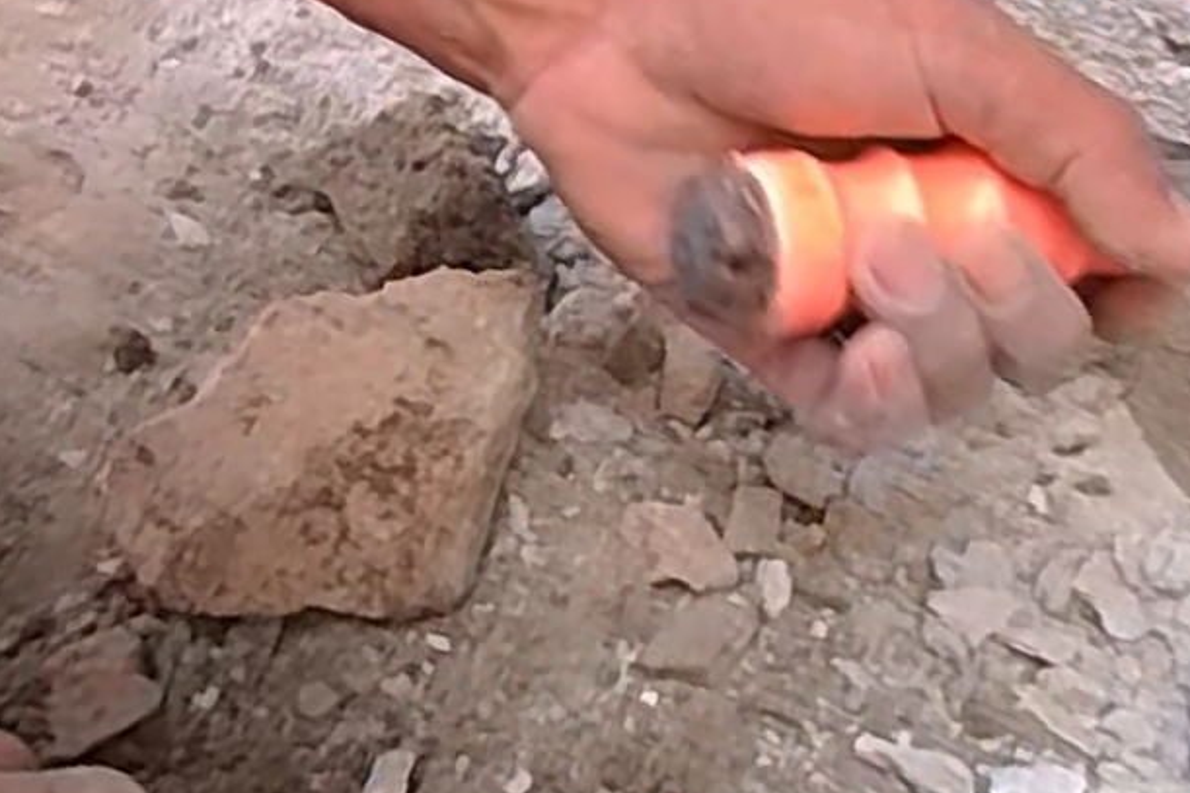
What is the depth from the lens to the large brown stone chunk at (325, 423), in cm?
37.8
